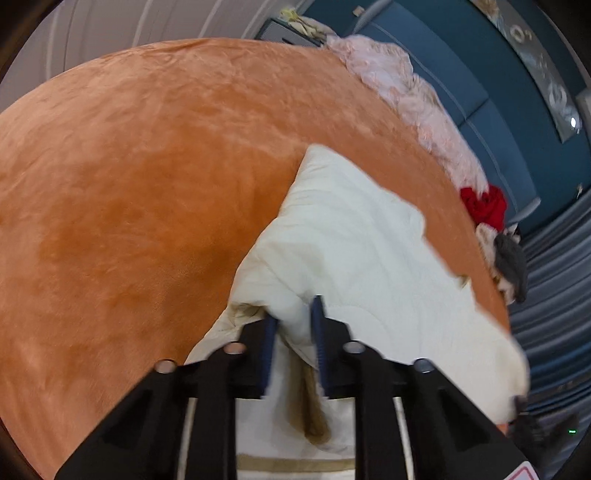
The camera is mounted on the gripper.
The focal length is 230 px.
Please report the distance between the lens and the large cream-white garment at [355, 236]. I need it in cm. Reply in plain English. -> It's 17.3 centimeters away.
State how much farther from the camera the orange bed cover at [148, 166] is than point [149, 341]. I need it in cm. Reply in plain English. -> The orange bed cover at [148, 166] is 3.6 centimeters farther back.
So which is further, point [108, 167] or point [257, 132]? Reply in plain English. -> I'd go with point [257, 132].
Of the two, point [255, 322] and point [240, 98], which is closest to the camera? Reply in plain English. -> Point [255, 322] is in front.
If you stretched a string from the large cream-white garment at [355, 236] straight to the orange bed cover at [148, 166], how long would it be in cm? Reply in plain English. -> Around 16.7 centimeters, point to point.
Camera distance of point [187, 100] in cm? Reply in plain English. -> It's about 17.9 centimeters away.
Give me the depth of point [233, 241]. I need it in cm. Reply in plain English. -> I'd estimate 15.5 centimeters.
